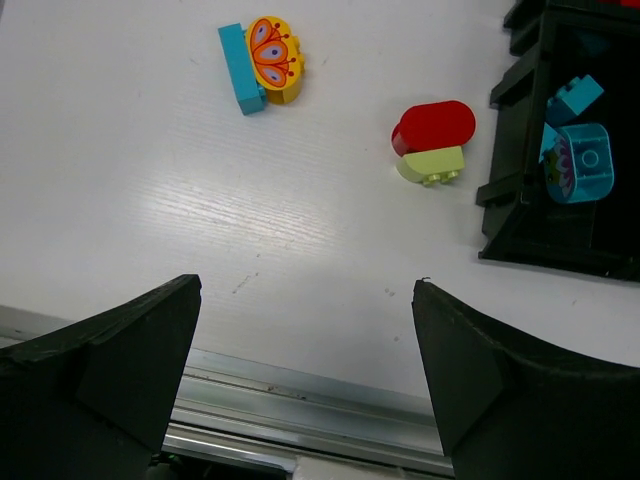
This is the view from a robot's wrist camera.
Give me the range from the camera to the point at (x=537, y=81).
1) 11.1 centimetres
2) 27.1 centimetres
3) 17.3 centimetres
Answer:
2) 27.1 centimetres
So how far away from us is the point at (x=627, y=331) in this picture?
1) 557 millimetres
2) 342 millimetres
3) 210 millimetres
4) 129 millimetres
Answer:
2) 342 millimetres
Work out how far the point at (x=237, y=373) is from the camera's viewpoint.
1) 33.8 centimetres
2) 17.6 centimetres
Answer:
1) 33.8 centimetres
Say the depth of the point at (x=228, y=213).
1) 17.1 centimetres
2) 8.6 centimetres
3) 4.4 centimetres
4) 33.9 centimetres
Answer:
4) 33.9 centimetres
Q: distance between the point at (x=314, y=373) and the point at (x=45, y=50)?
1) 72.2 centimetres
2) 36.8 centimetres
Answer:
2) 36.8 centimetres
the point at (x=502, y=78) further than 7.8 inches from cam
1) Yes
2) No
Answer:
1) Yes
